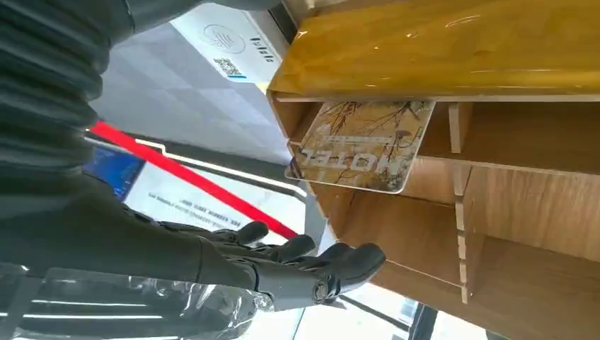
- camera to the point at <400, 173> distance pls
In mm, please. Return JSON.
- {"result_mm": 108}
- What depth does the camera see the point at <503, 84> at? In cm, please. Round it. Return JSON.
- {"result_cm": 10}
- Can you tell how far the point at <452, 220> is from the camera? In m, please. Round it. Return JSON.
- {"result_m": 0.21}
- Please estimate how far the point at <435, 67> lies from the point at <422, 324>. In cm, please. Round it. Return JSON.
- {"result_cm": 350}
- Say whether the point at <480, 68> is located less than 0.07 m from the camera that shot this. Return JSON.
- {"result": false}
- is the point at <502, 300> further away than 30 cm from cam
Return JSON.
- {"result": false}
